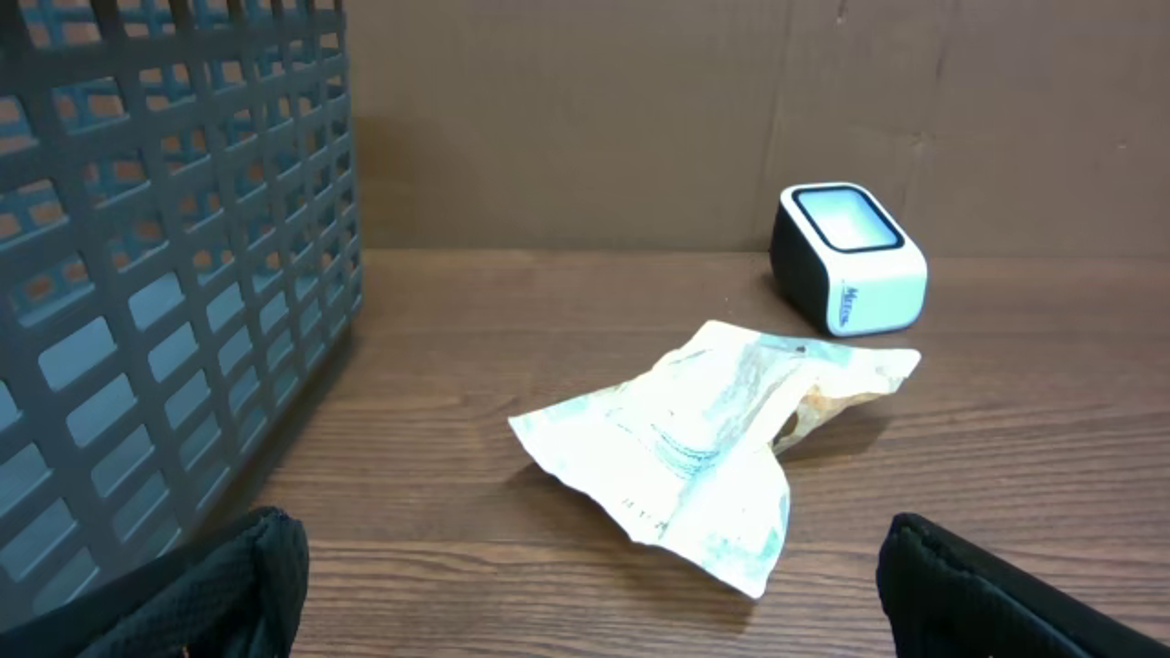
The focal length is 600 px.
Input: gripper aperture needed for the white barcode scanner at (847, 256) in centimetres?
Output: 12 cm
Input: So how far away from us is the white barcode scanner at (847, 256) in this picture in centimetres?
Output: 45 cm
